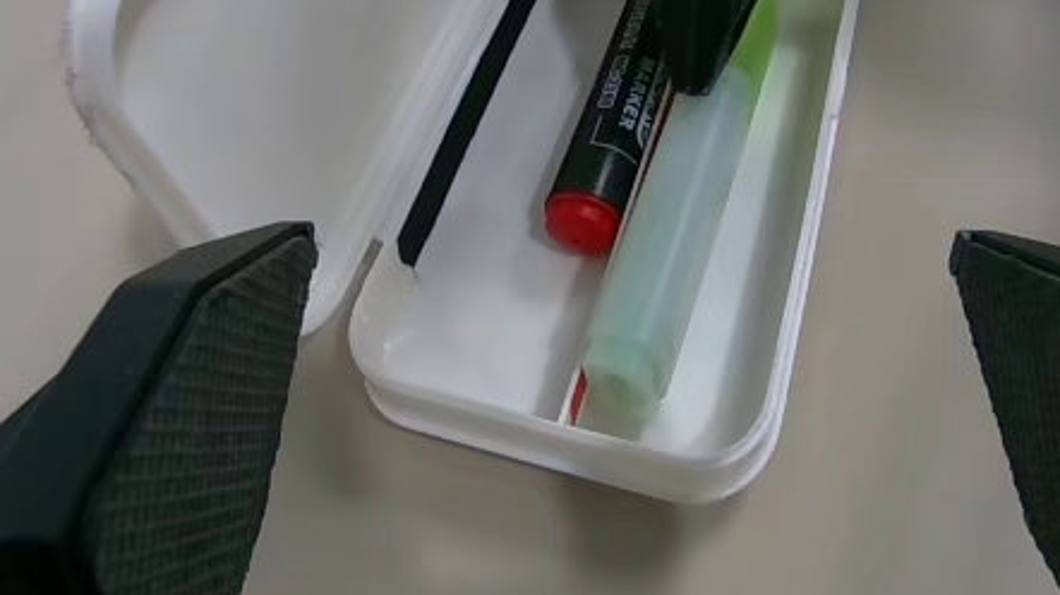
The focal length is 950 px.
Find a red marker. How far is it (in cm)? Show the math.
Position in the image: (610, 121)
Edge pixels: (587, 101), (659, 130)
Size in the image = √((659 − 587)² + (130 − 101)²) = 78 px
Physical size ≈ 1.7 cm
Depth = focal length × physical size ÷ size in the image = 950 × 1.7 ÷ 78 = 20.7 cm
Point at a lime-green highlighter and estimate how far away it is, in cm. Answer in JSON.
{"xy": [687, 243], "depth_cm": 18.9}
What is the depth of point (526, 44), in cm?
24.5
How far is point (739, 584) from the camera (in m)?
0.163
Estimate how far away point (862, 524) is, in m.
0.166
